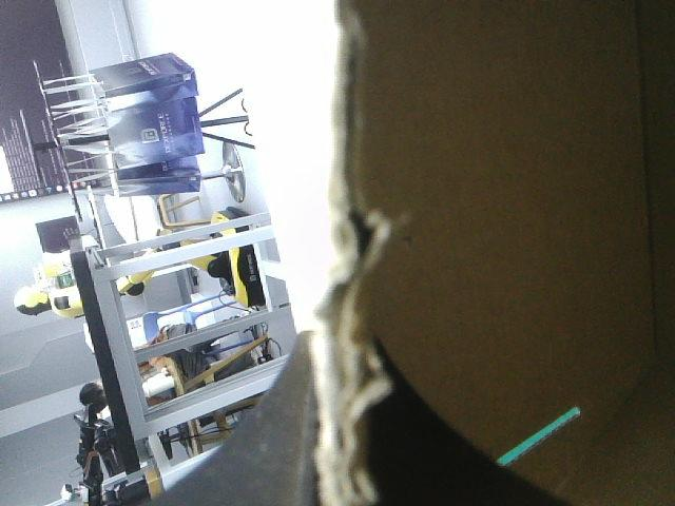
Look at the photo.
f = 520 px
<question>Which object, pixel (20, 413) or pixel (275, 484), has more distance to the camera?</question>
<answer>pixel (20, 413)</answer>
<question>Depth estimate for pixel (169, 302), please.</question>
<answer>about 373 centimetres</answer>
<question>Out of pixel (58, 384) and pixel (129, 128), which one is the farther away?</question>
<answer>pixel (58, 384)</answer>
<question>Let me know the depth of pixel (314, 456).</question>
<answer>about 7 centimetres</answer>
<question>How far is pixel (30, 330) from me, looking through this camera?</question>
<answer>about 370 centimetres</answer>
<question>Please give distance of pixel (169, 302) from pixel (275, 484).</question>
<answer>about 388 centimetres</answer>
